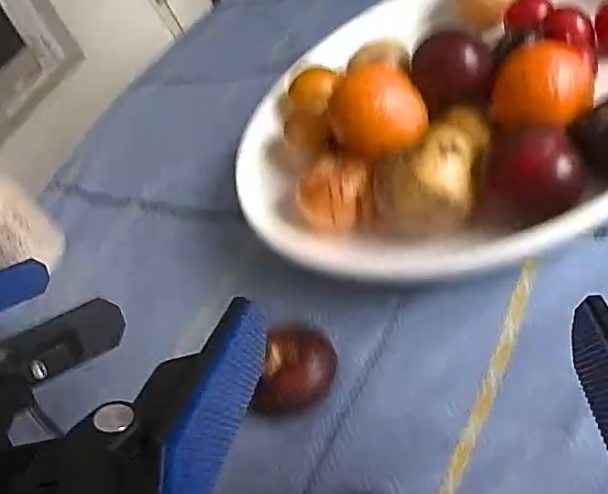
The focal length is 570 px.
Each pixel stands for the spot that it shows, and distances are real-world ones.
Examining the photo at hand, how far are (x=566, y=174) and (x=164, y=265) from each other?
0.812 ft

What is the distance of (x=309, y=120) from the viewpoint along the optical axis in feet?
0.92

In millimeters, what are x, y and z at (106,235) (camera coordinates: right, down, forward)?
(-154, -5, 421)

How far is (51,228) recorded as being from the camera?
439mm

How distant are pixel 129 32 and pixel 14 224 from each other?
1247 millimetres

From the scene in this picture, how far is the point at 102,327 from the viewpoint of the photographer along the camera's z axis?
0.629ft

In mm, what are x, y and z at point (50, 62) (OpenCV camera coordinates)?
(-721, -468, 1396)

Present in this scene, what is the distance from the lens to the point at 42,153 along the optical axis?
1.35m

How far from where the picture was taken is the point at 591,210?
163mm

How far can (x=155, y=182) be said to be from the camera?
43.5cm

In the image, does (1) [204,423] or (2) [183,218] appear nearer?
(1) [204,423]

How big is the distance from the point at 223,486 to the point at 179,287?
135mm

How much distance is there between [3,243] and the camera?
0.40 meters

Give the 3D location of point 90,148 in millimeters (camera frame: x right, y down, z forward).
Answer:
(-234, -97, 575)

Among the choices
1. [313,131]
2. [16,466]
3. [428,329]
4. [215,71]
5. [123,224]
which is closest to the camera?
[16,466]

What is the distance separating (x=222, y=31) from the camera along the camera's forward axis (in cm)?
62.6

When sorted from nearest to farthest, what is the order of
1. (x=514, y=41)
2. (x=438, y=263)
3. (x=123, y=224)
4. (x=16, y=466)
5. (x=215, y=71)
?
(x=16, y=466), (x=438, y=263), (x=514, y=41), (x=123, y=224), (x=215, y=71)

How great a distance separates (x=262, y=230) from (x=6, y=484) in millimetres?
178

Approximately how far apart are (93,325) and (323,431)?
0.09m

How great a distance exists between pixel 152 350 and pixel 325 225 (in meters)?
0.12

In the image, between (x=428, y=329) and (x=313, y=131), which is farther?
(x=313, y=131)

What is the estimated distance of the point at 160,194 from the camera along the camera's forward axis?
1.365 feet

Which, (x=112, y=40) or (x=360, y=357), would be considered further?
(x=112, y=40)
